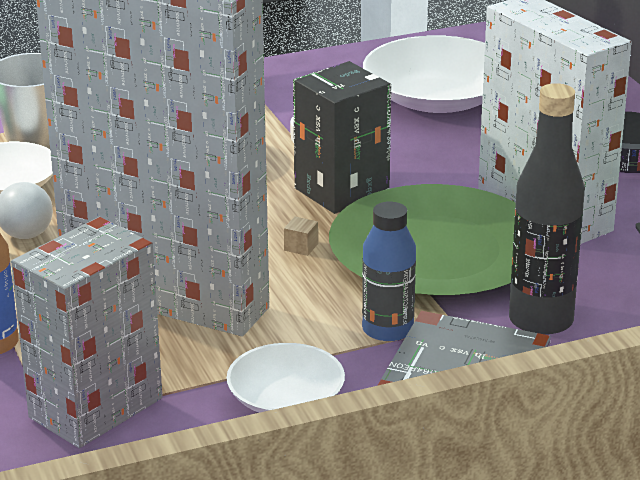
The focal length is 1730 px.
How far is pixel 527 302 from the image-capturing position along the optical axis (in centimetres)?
156.7

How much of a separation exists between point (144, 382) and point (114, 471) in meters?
0.45

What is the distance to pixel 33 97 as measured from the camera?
6.003 ft

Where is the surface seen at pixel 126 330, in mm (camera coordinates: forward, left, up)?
(1424, 159, -74)

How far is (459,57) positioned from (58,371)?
81.3 centimetres

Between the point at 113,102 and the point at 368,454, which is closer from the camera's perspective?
the point at 368,454

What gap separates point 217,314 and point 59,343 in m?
0.22

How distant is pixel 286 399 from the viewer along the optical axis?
4.863ft

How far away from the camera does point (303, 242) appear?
5.539ft

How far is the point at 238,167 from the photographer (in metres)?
1.49

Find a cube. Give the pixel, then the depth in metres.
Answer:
(301, 236), 1.686 metres

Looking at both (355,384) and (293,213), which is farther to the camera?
(293,213)

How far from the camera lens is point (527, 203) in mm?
1520

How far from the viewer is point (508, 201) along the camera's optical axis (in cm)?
175.3

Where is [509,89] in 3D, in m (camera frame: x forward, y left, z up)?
(1.714, -0.188, 0.149)

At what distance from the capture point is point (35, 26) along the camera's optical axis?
3.85m

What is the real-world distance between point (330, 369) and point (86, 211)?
274 millimetres

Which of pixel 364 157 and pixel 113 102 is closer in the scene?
pixel 113 102
